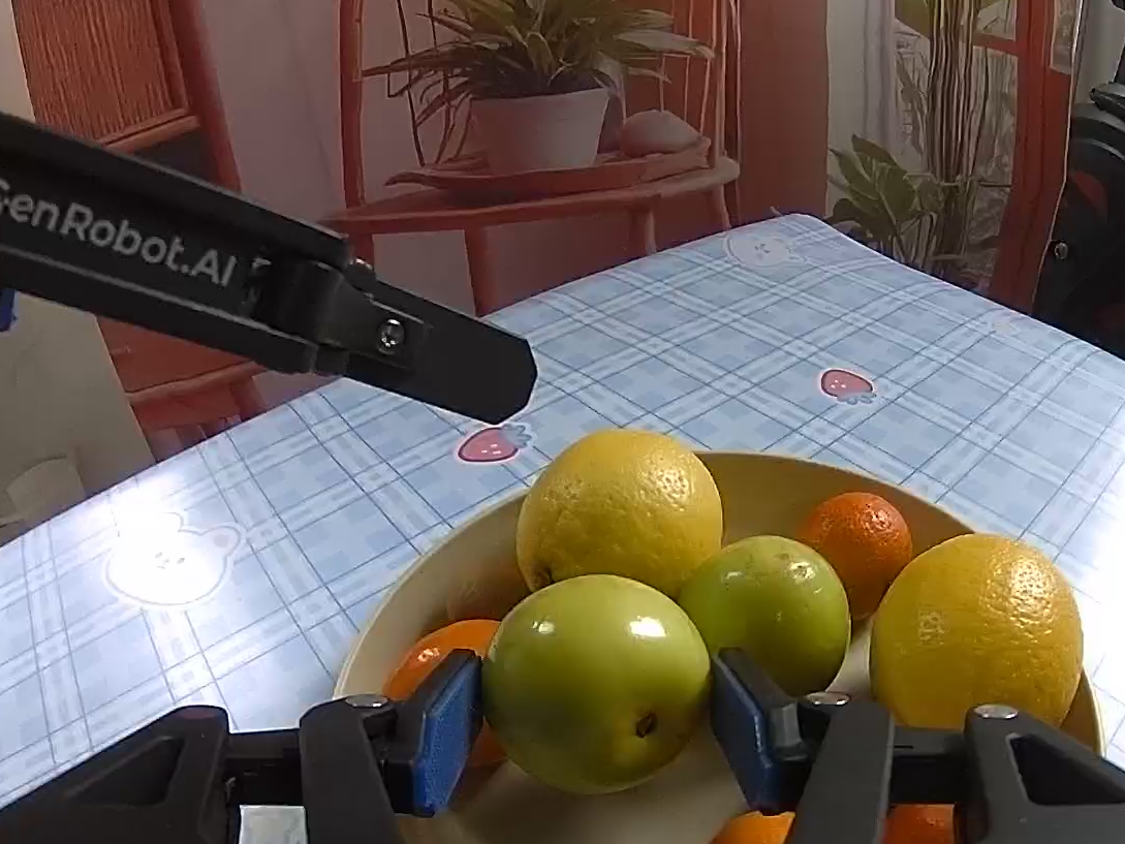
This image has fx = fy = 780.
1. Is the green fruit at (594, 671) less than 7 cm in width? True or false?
true
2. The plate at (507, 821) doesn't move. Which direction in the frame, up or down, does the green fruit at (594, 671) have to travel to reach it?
down
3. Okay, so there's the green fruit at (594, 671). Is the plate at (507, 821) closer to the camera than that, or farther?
farther
